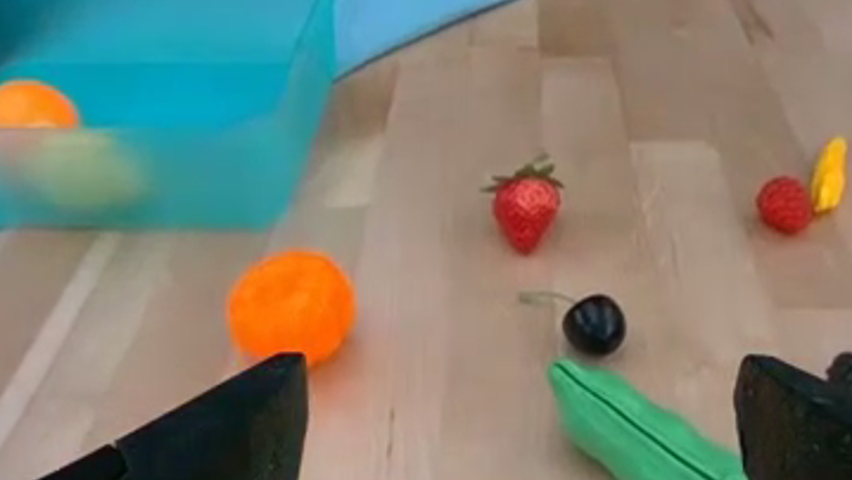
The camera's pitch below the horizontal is 41°.
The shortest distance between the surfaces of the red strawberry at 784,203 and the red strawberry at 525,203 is 9.6 centimetres.
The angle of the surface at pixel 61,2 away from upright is 9°.
